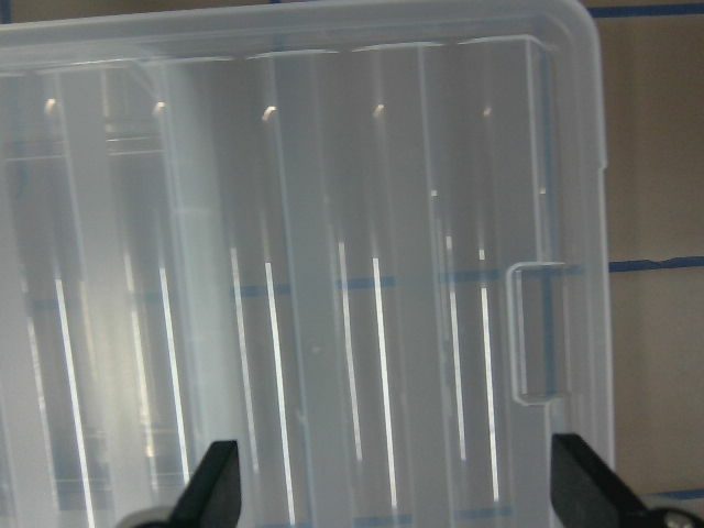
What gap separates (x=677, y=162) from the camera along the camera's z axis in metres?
0.486

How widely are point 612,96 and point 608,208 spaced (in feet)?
0.343

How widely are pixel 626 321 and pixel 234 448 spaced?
18.38 inches

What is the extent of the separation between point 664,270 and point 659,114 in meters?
0.148

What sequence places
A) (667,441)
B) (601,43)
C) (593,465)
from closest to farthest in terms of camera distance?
(593,465) < (601,43) < (667,441)

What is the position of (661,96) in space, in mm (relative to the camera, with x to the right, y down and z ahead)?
(289, -158, 479)

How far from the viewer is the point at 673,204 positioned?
1.604ft

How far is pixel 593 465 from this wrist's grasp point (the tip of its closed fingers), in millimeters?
59

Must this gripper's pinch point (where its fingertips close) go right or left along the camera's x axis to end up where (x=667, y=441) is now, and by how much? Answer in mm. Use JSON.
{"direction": "right", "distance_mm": 302}

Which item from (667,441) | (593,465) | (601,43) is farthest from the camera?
(667,441)

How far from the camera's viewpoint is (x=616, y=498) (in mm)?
111

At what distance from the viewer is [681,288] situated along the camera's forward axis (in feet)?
1.630

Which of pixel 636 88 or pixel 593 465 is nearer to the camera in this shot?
pixel 593 465

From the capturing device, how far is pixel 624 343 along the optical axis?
19.69 inches

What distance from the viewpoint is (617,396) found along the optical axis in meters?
0.505

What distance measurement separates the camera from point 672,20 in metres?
0.473

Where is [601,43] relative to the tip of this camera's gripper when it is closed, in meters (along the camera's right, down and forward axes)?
(0.217, -0.263, 0.313)

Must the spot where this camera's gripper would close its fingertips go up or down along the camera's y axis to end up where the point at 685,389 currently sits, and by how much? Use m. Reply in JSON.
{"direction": "down", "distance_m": 0.068}

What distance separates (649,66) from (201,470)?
0.526m

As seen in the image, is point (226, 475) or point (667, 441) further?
point (667, 441)

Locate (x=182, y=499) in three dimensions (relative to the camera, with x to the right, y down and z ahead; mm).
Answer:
(-39, 53, 114)

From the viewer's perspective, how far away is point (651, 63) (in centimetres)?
47.6

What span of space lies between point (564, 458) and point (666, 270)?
43.9 cm

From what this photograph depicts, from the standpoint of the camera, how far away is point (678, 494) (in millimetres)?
517

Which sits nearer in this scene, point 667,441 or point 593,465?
point 593,465

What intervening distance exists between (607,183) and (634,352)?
168 millimetres

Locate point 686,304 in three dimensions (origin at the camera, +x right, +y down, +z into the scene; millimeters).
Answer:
(325, 39, 499)
